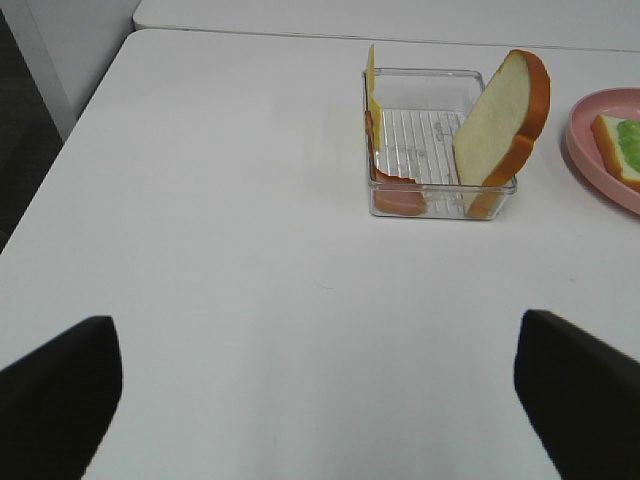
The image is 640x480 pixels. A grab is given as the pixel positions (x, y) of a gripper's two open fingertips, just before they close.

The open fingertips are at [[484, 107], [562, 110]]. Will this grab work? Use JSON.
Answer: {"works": true}

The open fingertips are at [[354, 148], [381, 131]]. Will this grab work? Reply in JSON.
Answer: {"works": false, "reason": "off_balance"}

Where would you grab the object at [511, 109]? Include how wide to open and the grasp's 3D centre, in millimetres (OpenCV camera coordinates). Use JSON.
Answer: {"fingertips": [[477, 77], [552, 84]], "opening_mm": 67, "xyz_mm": [178, -124, 452]}

